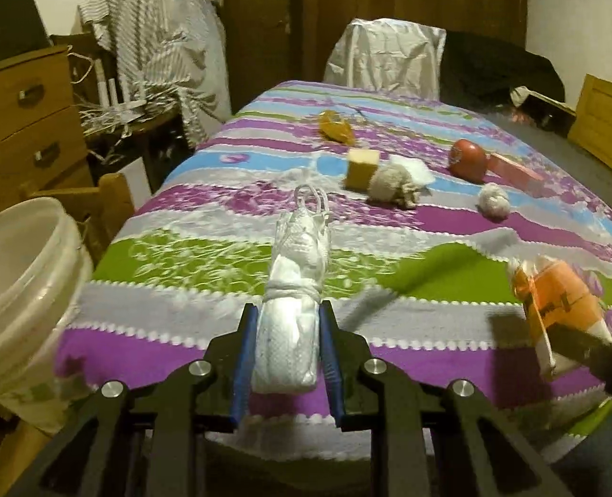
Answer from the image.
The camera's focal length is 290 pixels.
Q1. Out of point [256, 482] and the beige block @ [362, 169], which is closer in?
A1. In the comparison between point [256, 482] and the beige block @ [362, 169], the closer to the camera is point [256, 482].

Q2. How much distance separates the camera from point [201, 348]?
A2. The distance between the lens and point [201, 348] is 162 millimeters.

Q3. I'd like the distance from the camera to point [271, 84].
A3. The camera is separated from point [271, 84] by 2370 millimeters.

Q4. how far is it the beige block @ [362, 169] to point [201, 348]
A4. In the real scene, the beige block @ [362, 169] and point [201, 348] are separated by 265 millimeters, point to point.

